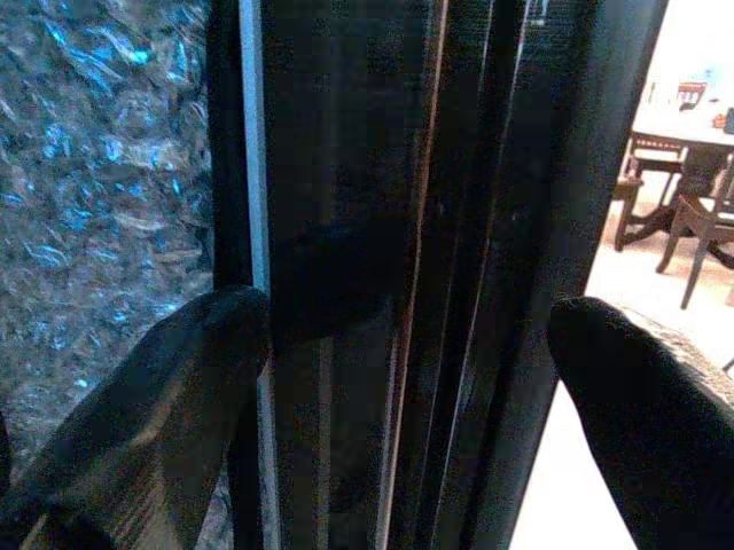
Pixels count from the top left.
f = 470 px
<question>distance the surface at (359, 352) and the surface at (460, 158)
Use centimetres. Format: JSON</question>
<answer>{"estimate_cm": 5.0}</answer>
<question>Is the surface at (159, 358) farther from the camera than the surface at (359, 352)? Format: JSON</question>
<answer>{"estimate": false}</answer>
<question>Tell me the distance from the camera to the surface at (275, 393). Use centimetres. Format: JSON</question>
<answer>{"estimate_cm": 11.5}</answer>
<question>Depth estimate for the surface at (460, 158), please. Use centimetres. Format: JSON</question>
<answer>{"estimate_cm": 9.5}</answer>
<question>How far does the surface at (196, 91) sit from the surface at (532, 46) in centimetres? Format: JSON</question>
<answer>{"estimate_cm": 6.5}</answer>
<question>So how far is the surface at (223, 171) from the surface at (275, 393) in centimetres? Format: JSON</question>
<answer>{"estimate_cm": 5.5}</answer>
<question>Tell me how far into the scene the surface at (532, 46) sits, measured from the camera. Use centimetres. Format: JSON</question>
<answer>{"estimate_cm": 9.0}</answer>
